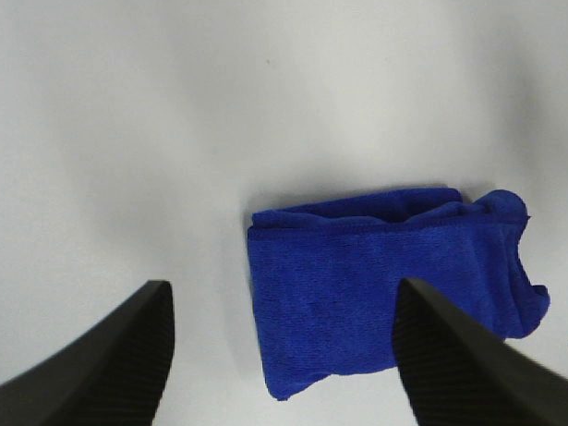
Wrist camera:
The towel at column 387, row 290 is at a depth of 26.7 centimeters.
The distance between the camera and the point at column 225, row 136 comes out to 28.7 centimeters.
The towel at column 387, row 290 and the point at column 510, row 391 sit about 19.7 centimeters from each other.
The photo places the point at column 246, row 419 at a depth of 30.1 centimeters.
